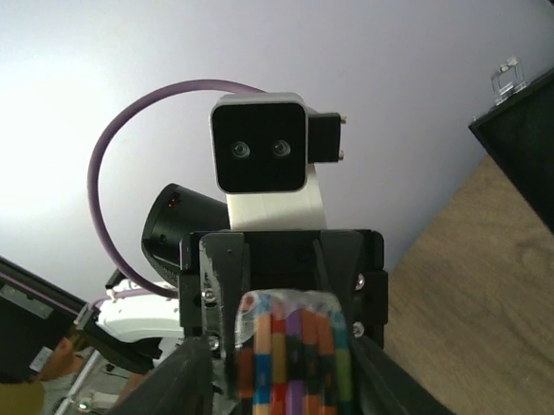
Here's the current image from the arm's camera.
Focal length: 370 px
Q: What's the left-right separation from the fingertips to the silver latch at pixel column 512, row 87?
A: Right: 204 millimetres.
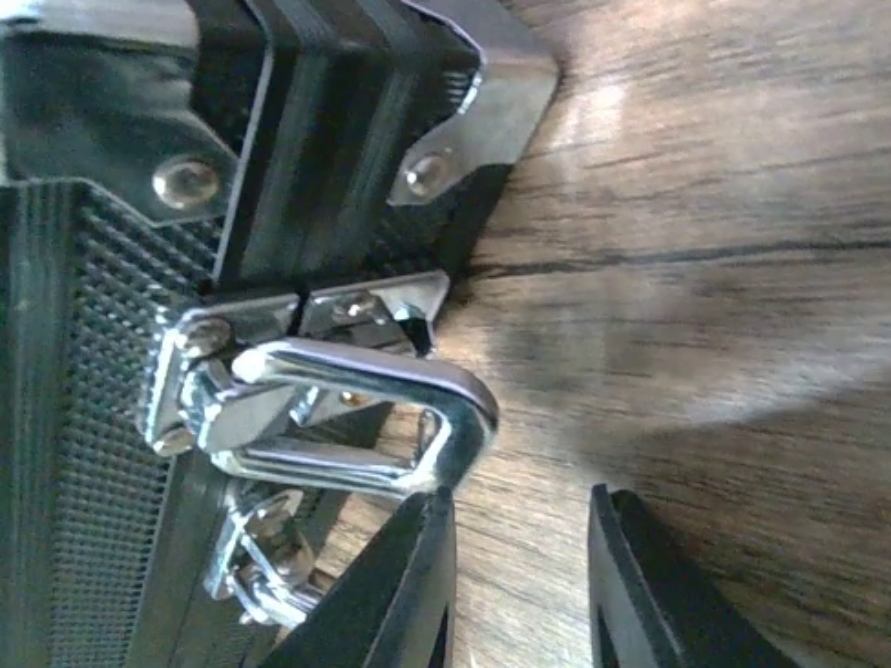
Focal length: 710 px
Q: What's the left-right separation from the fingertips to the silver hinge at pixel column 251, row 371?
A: Left: 32 millimetres.
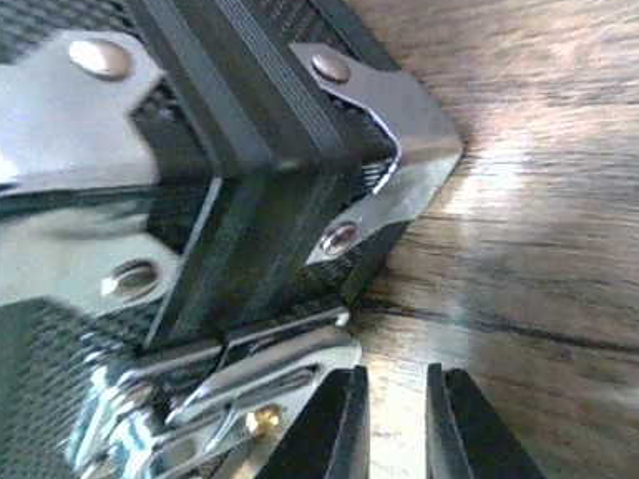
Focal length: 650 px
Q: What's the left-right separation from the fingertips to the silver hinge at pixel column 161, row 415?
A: Left: 30 millimetres.
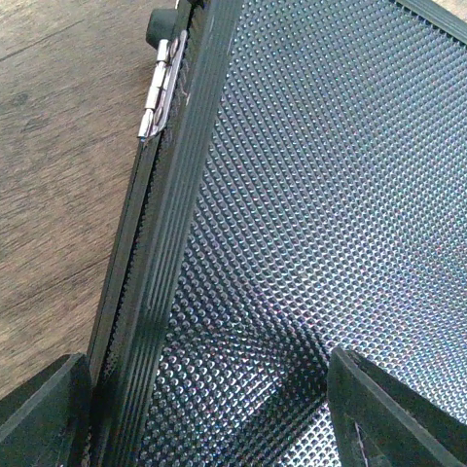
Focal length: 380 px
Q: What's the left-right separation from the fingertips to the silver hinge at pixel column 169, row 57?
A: Left: 12 millimetres.
